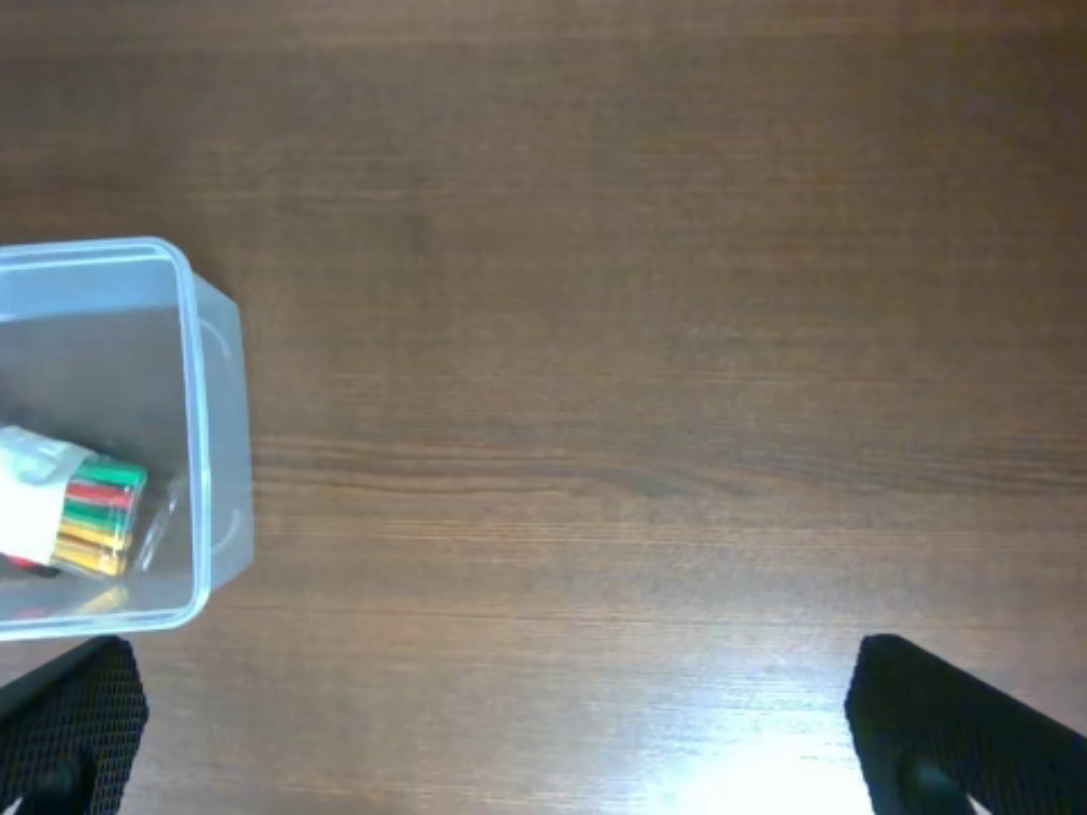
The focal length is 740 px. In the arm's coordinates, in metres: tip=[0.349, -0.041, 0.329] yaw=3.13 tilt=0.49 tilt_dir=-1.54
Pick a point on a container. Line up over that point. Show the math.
Container: pixel (62, 338)
Spot straight below the gripper: (500, 501)
Error right in the picture ≈ -0.271 m
Error up in the picture ≈ 0.097 m
Picture right, in the arm's axes = (cos(yaw), sin(yaw)) = (cos(3.13), sin(3.13)) = (-1.000, 0.012)
Picture up, in the arm's axes = (-sin(yaw), cos(yaw)) = (-0.012, -1.000)
Move = error right × picture right + error up × picture up = -0.271 × (-1.000, 0.012) + 0.097 × (-0.012, -1.000) = (0.270, -0.100) m
Target = tip + move = (0.349, -0.041) + (0.270, -0.100) = (0.619, -0.141) m
Length of the move = √(0.270² + (-0.100)²) = 0.288 m
Lined up before the move (within 0.02 m)? 0.288 ≥ 0.02, so no
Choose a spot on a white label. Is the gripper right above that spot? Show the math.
White label: pixel (26, 462)
Spot straight below the gripper: (500, 501)
Error right in the picture ≈ -0.261 m
Error up in the picture ≈ 0.020 m
Picture right, in the arm's axes = (cos(yaw), sin(yaw)) = (cos(3.13), sin(3.13)) = (-1.000, 0.012)
Picture up, in the arm's axes = (-sin(yaw), cos(yaw)) = (-0.012, -1.000)
Move = error right × picture right + error up × picture up = -0.261 × (-1.000, 0.012) + 0.020 × (-0.012, -1.000) = (0.261, -0.023) m
Target = tip + move = (0.349, -0.041) + (0.261, -0.023) = (0.610, -0.064) m
Length of the move = √(0.261² + (-0.023)²) = 0.262 m
Lined up (within 0.02 m)? 0.262 ≥ 0.02, so no
